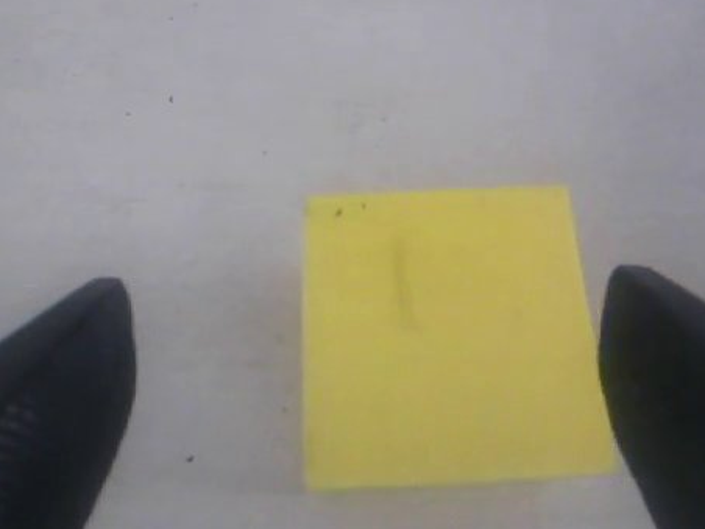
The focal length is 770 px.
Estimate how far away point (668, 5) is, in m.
0.273
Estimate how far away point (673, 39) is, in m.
0.266
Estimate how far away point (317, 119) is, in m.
0.247
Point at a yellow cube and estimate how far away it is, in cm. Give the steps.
Position in the image: (451, 372)
Edges: (447, 191), (460, 482)
Span in pixels = sqrt((460 - 447)**2 + (482 - 191)**2) = 291 px
Physical span ~ 5.8 cm
Depth = focal length * physical span / span in pixels = 770 * 5.8 / 291 = 15.3 cm
